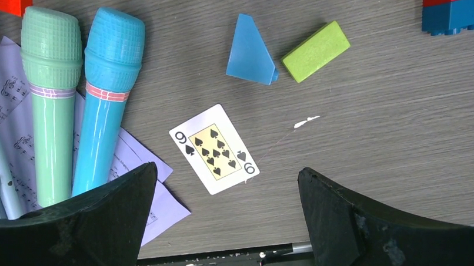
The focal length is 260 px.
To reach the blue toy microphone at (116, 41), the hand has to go left.
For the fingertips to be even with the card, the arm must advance 91 millimeters.
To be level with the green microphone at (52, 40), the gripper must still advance 109 millimeters.
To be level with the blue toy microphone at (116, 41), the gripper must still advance 105 millimeters.
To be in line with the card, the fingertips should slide 23 millimeters to the left.
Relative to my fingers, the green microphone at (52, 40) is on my left.
